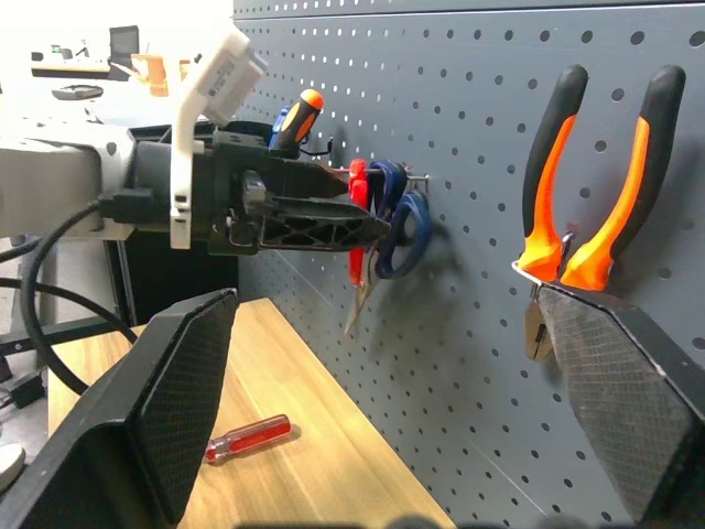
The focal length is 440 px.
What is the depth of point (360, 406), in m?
0.51
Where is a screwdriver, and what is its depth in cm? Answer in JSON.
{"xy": [300, 120], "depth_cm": 38.4}
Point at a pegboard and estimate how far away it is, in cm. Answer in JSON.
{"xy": [438, 93], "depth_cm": 30.0}
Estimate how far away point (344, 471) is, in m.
0.41
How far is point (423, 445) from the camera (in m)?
0.42
